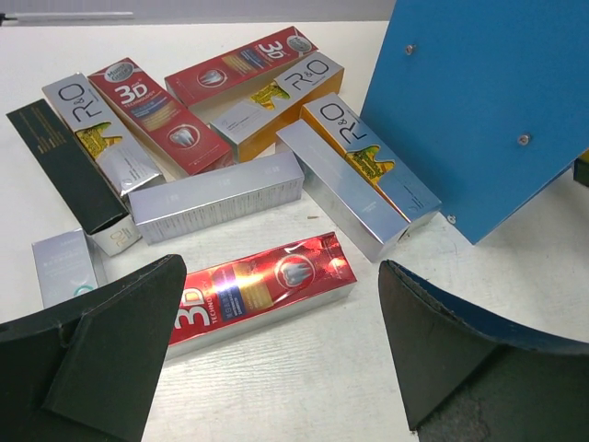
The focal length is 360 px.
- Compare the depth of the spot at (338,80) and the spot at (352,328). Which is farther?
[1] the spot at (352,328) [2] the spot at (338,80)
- 2
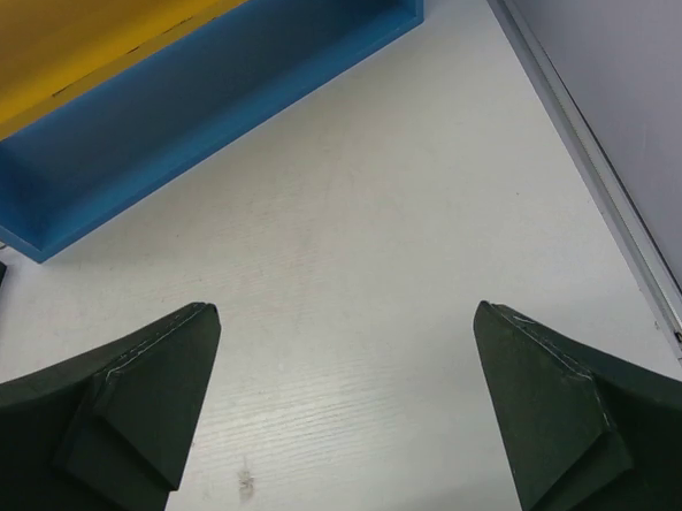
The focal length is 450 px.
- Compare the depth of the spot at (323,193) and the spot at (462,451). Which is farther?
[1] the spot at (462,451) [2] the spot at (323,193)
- 2
